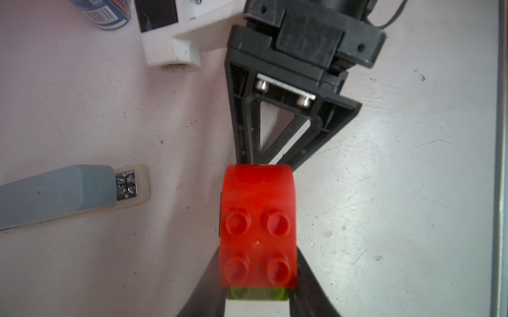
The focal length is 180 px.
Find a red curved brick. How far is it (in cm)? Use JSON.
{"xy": [258, 214], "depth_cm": 7.1}
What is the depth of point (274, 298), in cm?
7.5
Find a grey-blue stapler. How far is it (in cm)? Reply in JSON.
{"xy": [55, 194], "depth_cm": 13.4}
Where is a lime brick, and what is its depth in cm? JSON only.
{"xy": [257, 293], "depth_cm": 7.5}
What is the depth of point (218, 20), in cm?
9.8
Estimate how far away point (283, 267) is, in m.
0.07
